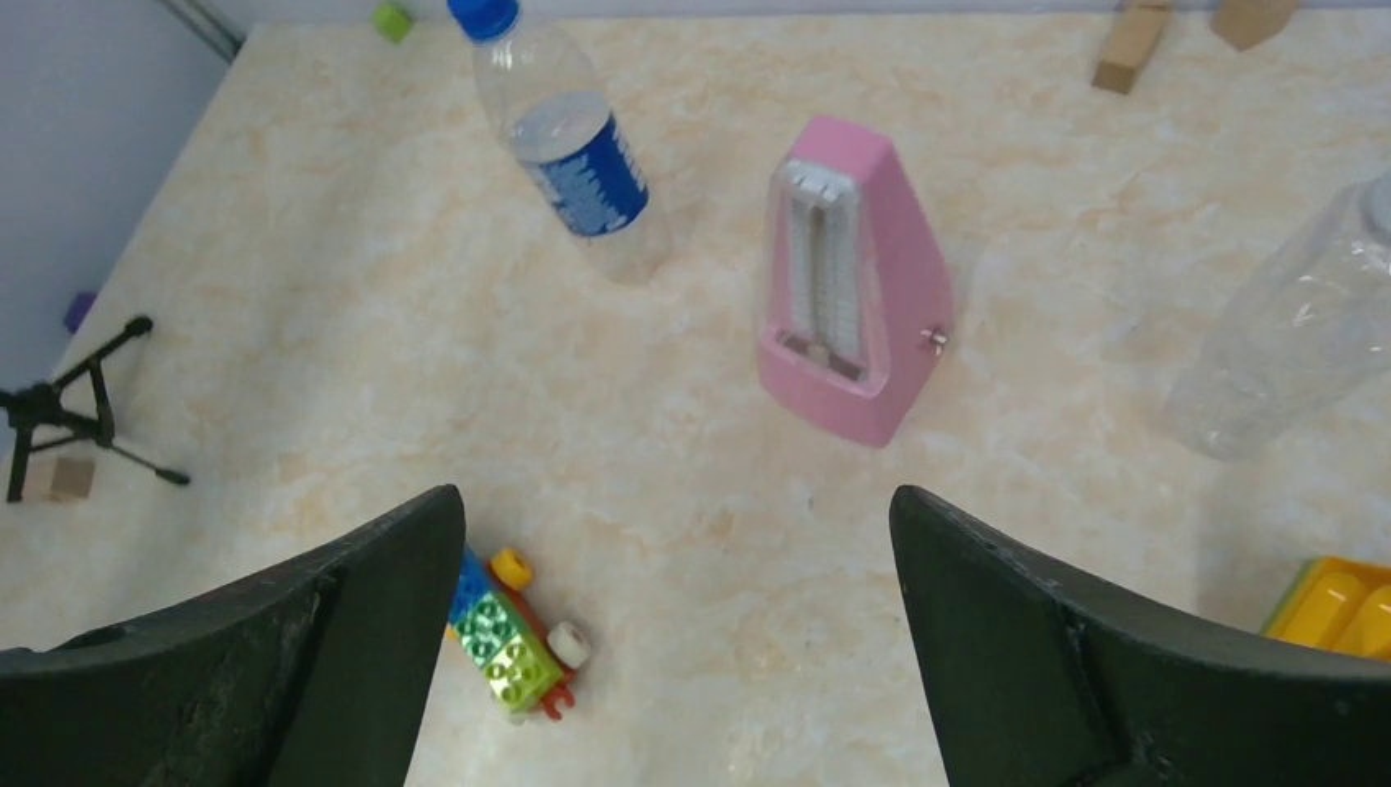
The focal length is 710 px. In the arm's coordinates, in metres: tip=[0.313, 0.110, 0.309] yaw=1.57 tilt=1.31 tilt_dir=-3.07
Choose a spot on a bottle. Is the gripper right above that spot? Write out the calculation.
Bottle: at (543, 99)
Spot straight below the gripper: (815, 641)
Gap right in the picture: about -0.106 m
Gap up in the picture: about 0.258 m
Picture right, in the arm's axes = (cos(yaw), sin(yaw)) = (cos(1.57), sin(1.57)) = (0.001, 1.000)
Picture up, in the arm's axes = (-sin(yaw), cos(yaw)) = (-1.000, 0.001)
Move = gap right * picture right + gap up * picture up = -0.106 * (0.001, 1.000) + 0.258 * (-1.000, 0.001) = (-0.258, -0.106) m
Target = tip + move = (0.313, 0.110) + (-0.258, -0.106) = (0.055, 0.004) m
Distance to move = sqrt((-0.258)^2 + (-0.106)^2) = 0.279 m
Lined up (within 0.02 m)? 0.279 >= 0.02, so no
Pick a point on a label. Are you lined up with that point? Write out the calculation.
Label: at (591, 184)
Spot straight below the gripper: (815, 641)
Gap right in the picture: about -0.104 m
Gap up in the picture: about 0.253 m
Picture right, in the arm's axes = (cos(yaw), sin(yaw)) = (cos(1.57), sin(1.57)) = (0.001, 1.000)
Picture up, in the arm's axes = (-sin(yaw), cos(yaw)) = (-1.000, 0.001)
Move = gap right * picture right + gap up * picture up = -0.104 * (0.001, 1.000) + 0.253 * (-1.000, 0.001) = (-0.253, -0.104) m
Target = tip + move = (0.313, 0.110) + (-0.253, -0.104) = (0.060, 0.006) m
Distance to move = sqrt((-0.253)^2 + (-0.104)^2) = 0.274 m
Lined up (within 0.02 m)? 0.274 >= 0.02, so no
